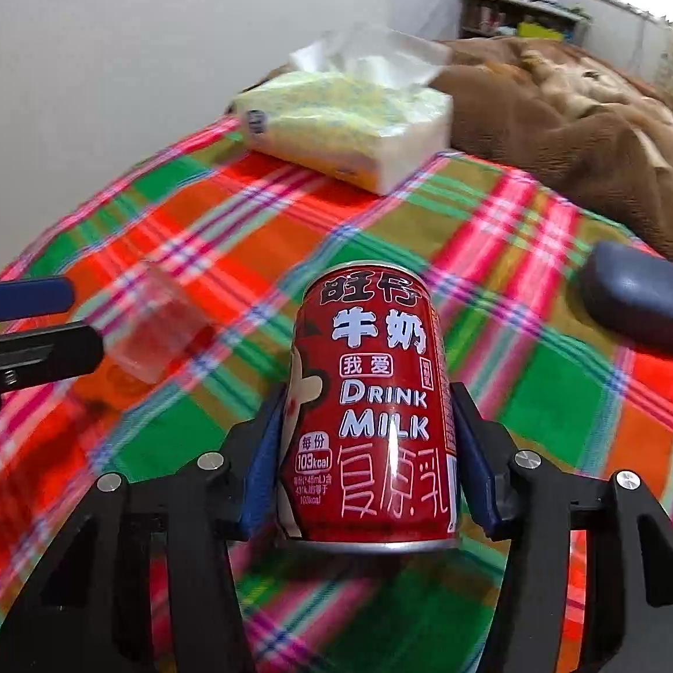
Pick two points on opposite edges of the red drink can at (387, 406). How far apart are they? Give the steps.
True size ≈ 4.5 cm
Endpoints: (285, 406), (450, 406)
Size in pixels = 450 - 285 = 165 px
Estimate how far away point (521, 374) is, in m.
0.152
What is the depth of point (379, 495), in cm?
7.0
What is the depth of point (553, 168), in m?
0.310
